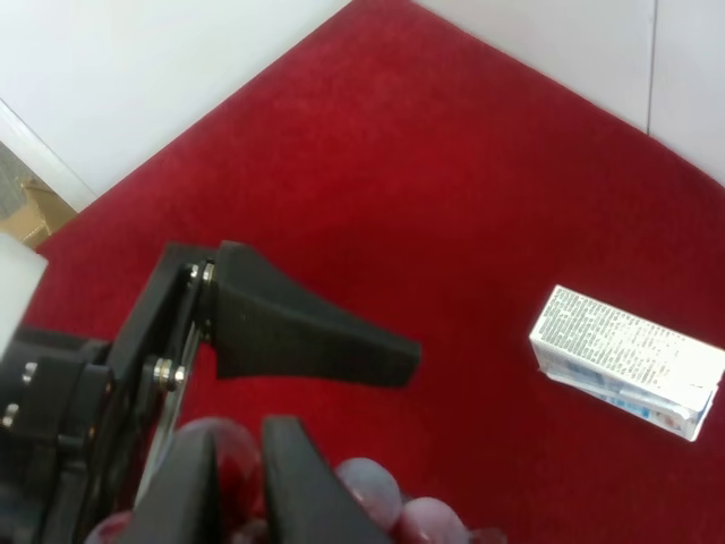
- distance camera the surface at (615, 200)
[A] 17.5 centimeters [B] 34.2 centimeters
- B
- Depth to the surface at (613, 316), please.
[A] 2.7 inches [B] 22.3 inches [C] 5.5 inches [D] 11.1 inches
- D
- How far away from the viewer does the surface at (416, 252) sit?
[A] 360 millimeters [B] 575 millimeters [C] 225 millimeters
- A
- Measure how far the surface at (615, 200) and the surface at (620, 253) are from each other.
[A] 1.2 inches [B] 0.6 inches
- A
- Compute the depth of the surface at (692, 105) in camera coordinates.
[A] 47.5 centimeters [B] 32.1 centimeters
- B
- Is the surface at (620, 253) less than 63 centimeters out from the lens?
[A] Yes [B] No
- A
